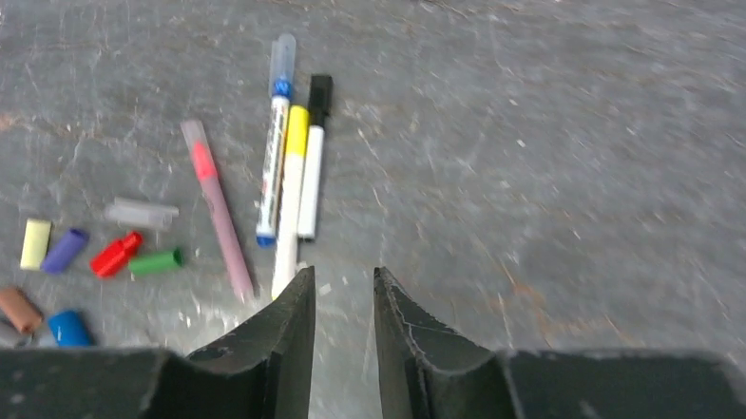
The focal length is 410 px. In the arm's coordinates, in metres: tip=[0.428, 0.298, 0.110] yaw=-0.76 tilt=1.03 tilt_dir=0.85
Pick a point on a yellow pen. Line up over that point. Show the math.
Yellow pen: at (299, 116)
Going straight down, the gripper lands at: (358, 280)
Gap right in the picture ≈ -0.035 m
Gap up in the picture ≈ 0.101 m
Picture right, in the arm's axes = (cos(yaw), sin(yaw)) = (cos(-0.76), sin(-0.76)) = (0.725, -0.689)
Picture up, in the arm's axes = (-sin(yaw), cos(yaw)) = (0.689, 0.725)
Move = gap right × picture right + gap up × picture up = -0.035 × (0.725, -0.689) + 0.101 × (0.689, 0.725) = (0.044, 0.097) m
Target = tip + move = (0.428, 0.298) + (0.044, 0.097) = (0.472, 0.395) m
Length of the move = √(0.044² + 0.097²) = 0.107 m
Lined up to begin with (within 0.02 m)? 0.107 ≥ 0.02, so no
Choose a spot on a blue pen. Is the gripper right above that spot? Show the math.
Blue pen: at (282, 56)
Going straight down, the gripper lands at: (358, 280)
Gap right in the picture ≈ -0.047 m
Gap up in the picture ≈ 0.141 m
Picture right, in the arm's axes = (cos(yaw), sin(yaw)) = (cos(-0.76), sin(-0.76)) = (0.725, -0.689)
Picture up, in the arm's axes = (-sin(yaw), cos(yaw)) = (0.689, 0.725)
Move = gap right × picture right + gap up × picture up = -0.047 × (0.725, -0.689) + 0.141 × (0.689, 0.725) = (0.063, 0.135) m
Target = tip + move = (0.428, 0.298) + (0.063, 0.135) = (0.491, 0.433) m
Length of the move = √(0.063² + 0.135²) = 0.149 m
Lined up (within 0.02 m)? 0.149 ≥ 0.02, so no
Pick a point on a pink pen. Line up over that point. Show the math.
Pink pen: at (190, 127)
Going straight down, the gripper lands at: (358, 280)
Gap right in the picture ≈ -0.105 m
Gap up in the picture ≈ 0.096 m
Picture right, in the arm's axes = (cos(yaw), sin(yaw)) = (cos(-0.76), sin(-0.76)) = (0.725, -0.689)
Picture up, in the arm's axes = (-sin(yaw), cos(yaw)) = (0.689, 0.725)
Move = gap right × picture right + gap up × picture up = -0.105 × (0.725, -0.689) + 0.096 × (0.689, 0.725) = (-0.010, 0.142) m
Target = tip + move = (0.428, 0.298) + (-0.010, 0.142) = (0.418, 0.440) m
Length of the move = √((-0.010)² + 0.142²) = 0.142 m
Lined up to begin with (within 0.02 m)? 0.142 ≥ 0.02, so no
